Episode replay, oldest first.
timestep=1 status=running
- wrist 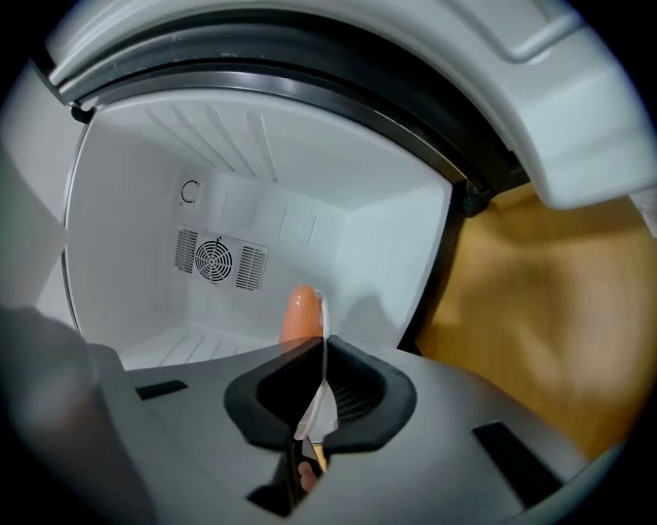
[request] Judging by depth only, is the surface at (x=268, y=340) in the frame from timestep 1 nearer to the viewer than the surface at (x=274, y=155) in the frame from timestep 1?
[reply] no
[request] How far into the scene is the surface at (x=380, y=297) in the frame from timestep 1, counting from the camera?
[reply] approx. 16.7 cm
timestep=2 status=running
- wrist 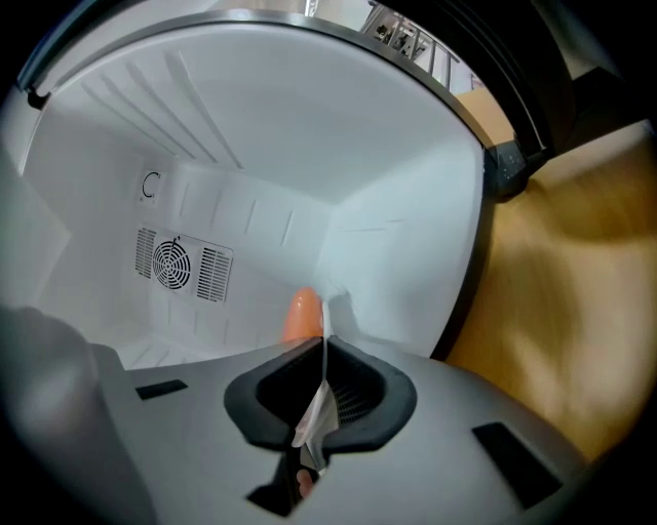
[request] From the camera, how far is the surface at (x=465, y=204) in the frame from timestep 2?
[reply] approx. 6.0 cm
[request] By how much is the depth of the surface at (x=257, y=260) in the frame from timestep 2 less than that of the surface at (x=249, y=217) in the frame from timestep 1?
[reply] 3.8 cm
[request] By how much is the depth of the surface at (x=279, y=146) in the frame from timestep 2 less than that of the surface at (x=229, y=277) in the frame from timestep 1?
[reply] 16.7 cm
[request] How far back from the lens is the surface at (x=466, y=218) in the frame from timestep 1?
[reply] approx. 13.5 cm
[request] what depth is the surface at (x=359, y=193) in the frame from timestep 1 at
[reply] approx. 20.4 cm
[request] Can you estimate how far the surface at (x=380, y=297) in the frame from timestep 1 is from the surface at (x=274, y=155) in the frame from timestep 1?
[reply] approx. 20.1 cm
